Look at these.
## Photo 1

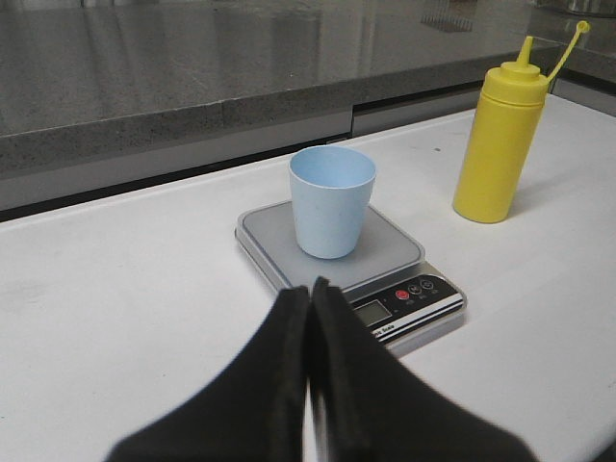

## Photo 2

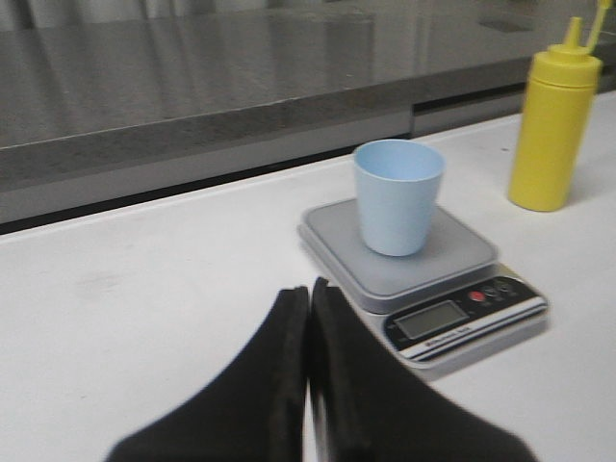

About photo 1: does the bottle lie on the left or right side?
right
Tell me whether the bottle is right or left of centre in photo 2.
right
